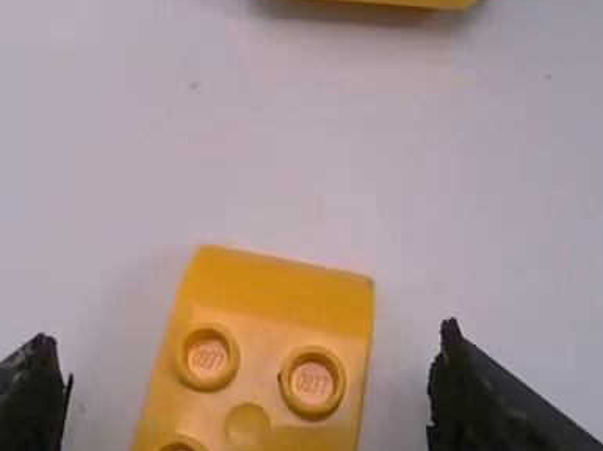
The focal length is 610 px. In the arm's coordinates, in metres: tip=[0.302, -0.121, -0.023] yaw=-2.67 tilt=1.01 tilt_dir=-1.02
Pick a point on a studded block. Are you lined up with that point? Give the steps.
Studded block: at (263, 393)
Going straight down, the gripper lands at: (242, 371)
Gap right in the picture ≈ 0.004 m
Gap up in the picture ≈ -0.005 m
Picture right, in the arm's axes = (cos(yaw), sin(yaw)) = (cos(-2.67), sin(-2.67)) = (-0.891, -0.454)
Picture up, in the arm's axes = (-sin(yaw), cos(yaw)) = (0.454, -0.891)
Move = gap right × picture right + gap up × picture up = 0.004 × (-0.891, -0.454) + (-0.005) × (0.454, -0.891) = (-0.006, 0.003) m
Goal = tip + move = (0.302, -0.121) + (-0.006, 0.003) = (0.296, -0.118) m
Length of the move = √((-0.006)² + 0.003²) = 0.007 m
Lined up (within 0.02 m)? 0.007 < 0.02, so yes
